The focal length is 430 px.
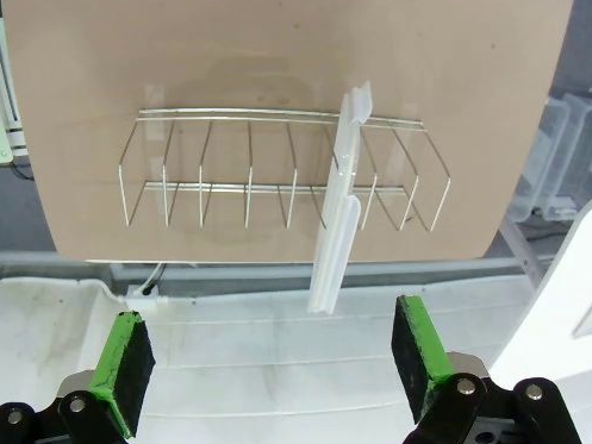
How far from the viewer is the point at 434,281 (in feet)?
6.462

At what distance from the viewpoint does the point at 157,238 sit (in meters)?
0.516

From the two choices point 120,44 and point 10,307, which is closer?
point 120,44

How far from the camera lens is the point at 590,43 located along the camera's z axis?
4.111 ft

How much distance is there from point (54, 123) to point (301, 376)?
4.426ft

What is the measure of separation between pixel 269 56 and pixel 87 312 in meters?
1.541

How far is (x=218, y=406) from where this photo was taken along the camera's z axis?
1.412 metres

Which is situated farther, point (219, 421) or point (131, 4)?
point (219, 421)

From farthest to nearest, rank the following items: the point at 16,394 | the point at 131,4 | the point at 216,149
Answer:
the point at 16,394 → the point at 216,149 → the point at 131,4

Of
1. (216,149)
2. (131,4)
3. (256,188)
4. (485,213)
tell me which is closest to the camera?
(131,4)

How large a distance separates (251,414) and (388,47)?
133.1 cm

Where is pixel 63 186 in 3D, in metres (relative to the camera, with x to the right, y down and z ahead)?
(-0.271, -0.042, 0.456)

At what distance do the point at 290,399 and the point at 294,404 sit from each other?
0.083ft

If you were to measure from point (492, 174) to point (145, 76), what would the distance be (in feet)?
1.378

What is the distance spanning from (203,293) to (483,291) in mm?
1301

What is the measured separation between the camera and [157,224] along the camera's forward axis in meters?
0.503

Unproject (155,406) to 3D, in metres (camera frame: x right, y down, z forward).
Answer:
(-0.490, 0.651, 1.376)

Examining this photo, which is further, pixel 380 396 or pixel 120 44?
pixel 380 396

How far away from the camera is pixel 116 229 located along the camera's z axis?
0.501 meters

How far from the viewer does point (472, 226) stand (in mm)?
559

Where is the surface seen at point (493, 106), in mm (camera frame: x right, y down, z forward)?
(226, -131, 448)

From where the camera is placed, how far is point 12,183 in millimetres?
1425

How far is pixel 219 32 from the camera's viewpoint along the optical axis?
0.374 m
